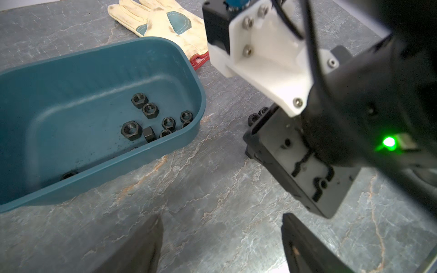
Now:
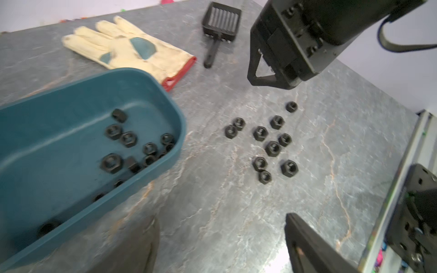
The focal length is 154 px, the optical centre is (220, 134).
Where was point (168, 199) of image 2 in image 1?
[177, 176]
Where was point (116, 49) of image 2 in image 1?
[152, 21]
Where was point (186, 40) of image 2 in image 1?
hidden
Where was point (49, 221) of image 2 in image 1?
[71, 172]
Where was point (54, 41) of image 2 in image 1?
[102, 10]
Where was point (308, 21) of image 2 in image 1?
moved
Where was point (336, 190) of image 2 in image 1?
[372, 212]
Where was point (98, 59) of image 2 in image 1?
[135, 29]
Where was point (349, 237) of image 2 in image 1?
[380, 272]
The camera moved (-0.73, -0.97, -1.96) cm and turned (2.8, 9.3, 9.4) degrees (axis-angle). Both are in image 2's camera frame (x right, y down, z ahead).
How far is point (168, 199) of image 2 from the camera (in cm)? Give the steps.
Match in image 1: (177, 176)
Lens distortion: small
Without the rotation = (177, 176) rotated by (-2.8, -9.3, -9.4) degrees = (157, 196)
Shift in x = 157 − 168 = -11 px
Pixels from centre = 157 − 220 = -63 px
Depth = (focal length × move right − pixels from centre × move ahead) ÷ shift = (154 × (-0.73) − (-63) × (-1.96)) ÷ (-11) = (-112.42 − 123.48) ÷ (-11) = -235.9 ÷ (-11) = 21.4 cm
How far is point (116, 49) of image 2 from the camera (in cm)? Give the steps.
Match in image 1: (152, 21)
Lens distortion: small, but non-square pixels can throw off triangulation
Estimated depth ≈ 31.4 cm
